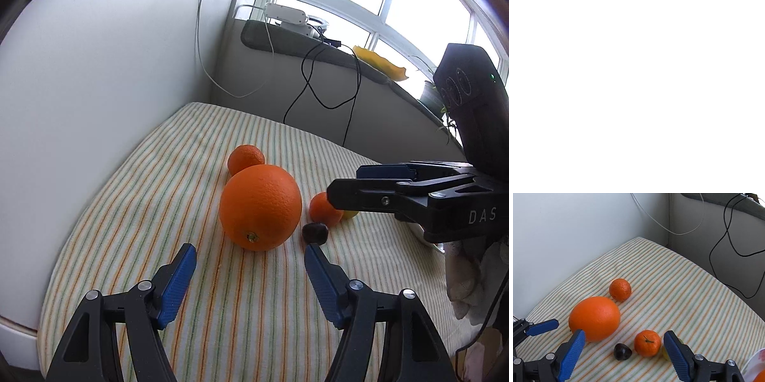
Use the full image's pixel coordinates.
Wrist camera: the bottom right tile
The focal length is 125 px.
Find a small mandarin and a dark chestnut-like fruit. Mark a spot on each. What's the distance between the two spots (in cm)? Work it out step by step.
Small mandarin: pixel (620, 289), depth ≈ 19.8 cm
Dark chestnut-like fruit: pixel (621, 351), depth ≈ 15.4 cm
Gap in the image plane ≈ 8.4 cm
Depth gap = 19.8 - 15.4 = 4.4 cm
Distance = √(gap in the image plane² + depth gap²) = √(8.4² + 4.4²) = 9.5 cm
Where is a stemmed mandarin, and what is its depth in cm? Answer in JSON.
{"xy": [647, 343], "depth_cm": 14.8}
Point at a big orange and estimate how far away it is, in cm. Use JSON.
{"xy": [594, 318], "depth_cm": 15.2}
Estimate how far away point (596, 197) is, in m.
0.205
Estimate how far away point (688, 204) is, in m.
0.283
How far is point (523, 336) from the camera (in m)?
0.141
